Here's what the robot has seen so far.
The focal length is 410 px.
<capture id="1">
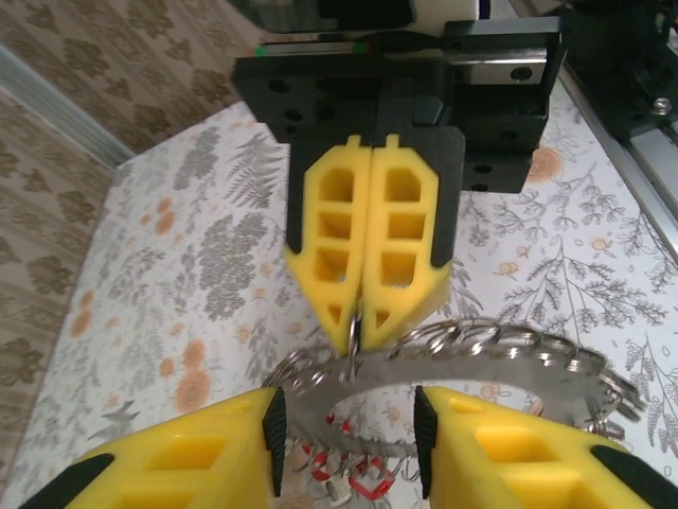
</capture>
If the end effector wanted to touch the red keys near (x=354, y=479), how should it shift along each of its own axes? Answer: Right 1 cm, then down 21 cm, then forward 13 cm
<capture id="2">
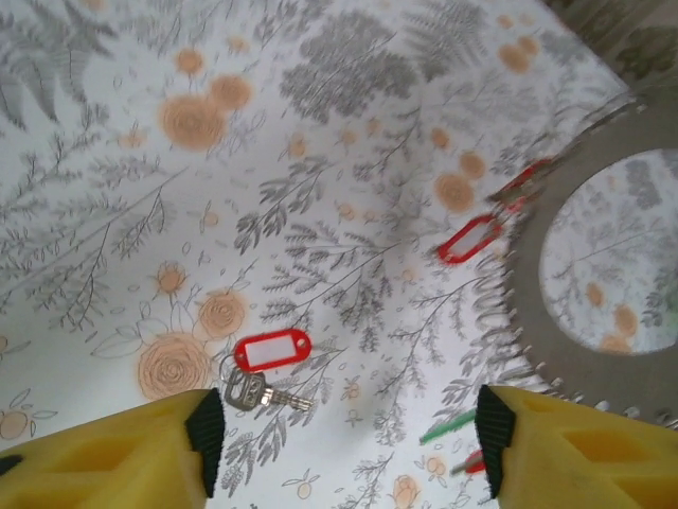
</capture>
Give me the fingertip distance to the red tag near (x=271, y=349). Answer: Approximately 17 cm
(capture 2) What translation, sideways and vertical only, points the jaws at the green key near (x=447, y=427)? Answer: Right 7 cm, then down 16 cm
